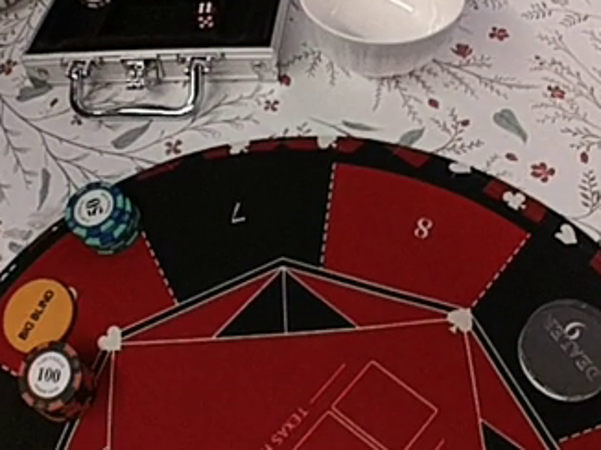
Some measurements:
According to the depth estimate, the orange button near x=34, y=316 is 36.1 cm from the camera.
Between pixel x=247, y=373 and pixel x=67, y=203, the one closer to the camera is pixel x=247, y=373.
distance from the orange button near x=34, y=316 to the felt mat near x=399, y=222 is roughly 23.3 cm
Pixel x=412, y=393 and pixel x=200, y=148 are 21.8 cm apart.
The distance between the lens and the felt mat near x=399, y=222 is 38.4 cm.
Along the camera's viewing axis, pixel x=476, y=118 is 42.8 cm out.
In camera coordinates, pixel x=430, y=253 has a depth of 37.0 cm.
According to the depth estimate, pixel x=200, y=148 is 42.8 cm from the camera.
